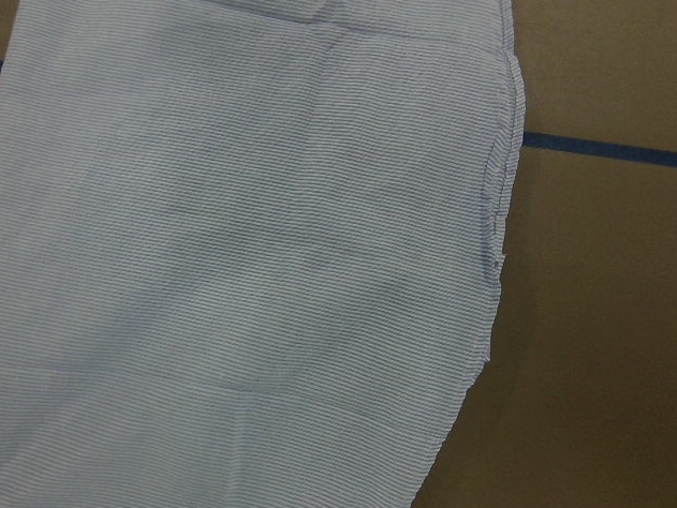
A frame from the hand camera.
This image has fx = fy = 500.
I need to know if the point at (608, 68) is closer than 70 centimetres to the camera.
Yep.
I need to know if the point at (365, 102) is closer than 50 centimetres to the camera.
Yep.
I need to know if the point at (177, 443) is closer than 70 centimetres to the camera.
Yep.
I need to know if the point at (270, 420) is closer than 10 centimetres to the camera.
Nope.
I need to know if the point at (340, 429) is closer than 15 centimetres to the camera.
Nope.
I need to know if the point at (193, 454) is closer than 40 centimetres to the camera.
Yep.
